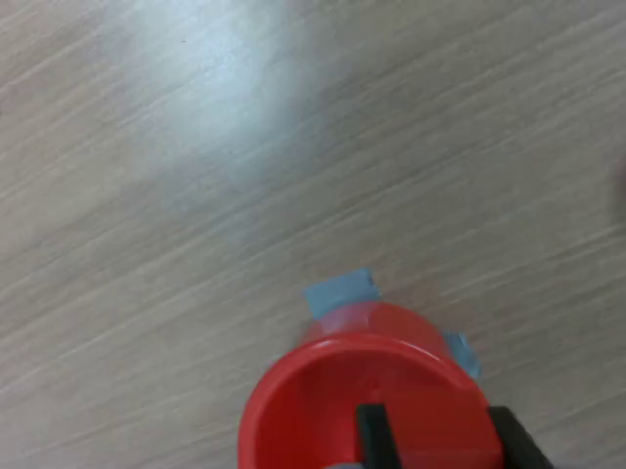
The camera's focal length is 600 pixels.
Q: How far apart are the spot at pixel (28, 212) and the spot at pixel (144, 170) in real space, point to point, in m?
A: ~0.064 m
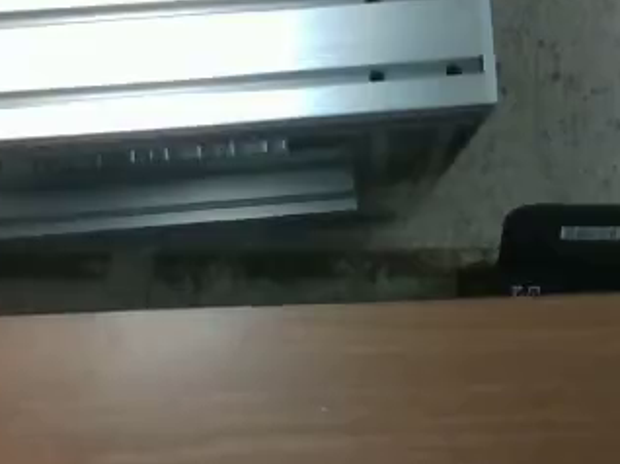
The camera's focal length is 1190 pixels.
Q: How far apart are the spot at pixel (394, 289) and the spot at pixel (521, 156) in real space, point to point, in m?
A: ~0.189 m
